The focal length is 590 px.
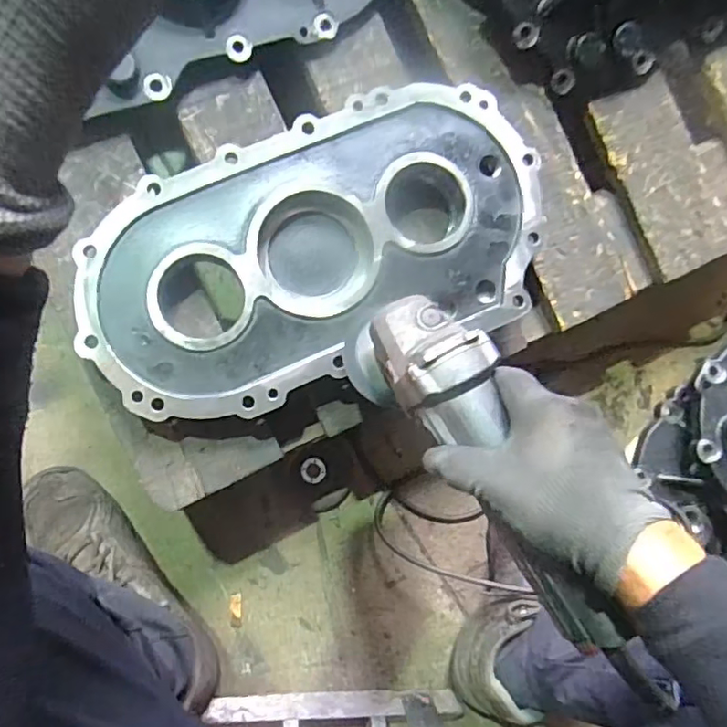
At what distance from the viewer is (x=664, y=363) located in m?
0.79

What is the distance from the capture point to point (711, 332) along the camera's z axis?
81.5cm

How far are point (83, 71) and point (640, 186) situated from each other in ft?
2.06

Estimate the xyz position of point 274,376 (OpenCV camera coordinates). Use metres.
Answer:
(-0.076, 0.012, 0.490)

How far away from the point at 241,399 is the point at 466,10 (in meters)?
0.43

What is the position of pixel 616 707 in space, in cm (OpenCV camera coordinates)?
(21.6, 29.8, 52.3)

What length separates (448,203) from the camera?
0.56 meters

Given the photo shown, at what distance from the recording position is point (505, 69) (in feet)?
1.93

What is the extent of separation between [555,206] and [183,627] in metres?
0.54

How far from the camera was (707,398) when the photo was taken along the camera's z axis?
0.63 m

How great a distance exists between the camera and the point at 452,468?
386 mm

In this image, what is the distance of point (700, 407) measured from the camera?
62.6 cm

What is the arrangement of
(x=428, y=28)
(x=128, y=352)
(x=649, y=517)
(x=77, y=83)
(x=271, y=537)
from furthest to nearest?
(x=271, y=537)
(x=428, y=28)
(x=128, y=352)
(x=649, y=517)
(x=77, y=83)

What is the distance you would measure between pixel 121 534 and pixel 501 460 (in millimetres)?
408

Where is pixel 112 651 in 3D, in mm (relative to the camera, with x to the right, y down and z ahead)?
(-117, 135, 261)

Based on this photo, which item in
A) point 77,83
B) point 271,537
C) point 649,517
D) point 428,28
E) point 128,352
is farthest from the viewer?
point 271,537

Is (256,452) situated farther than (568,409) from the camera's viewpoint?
Yes

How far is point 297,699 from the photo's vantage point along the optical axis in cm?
64.2

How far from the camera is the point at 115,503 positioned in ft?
1.95

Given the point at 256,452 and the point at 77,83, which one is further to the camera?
the point at 256,452

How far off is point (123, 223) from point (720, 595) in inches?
18.47

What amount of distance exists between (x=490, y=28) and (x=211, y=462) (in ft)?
1.59

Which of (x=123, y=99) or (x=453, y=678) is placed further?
(x=453, y=678)
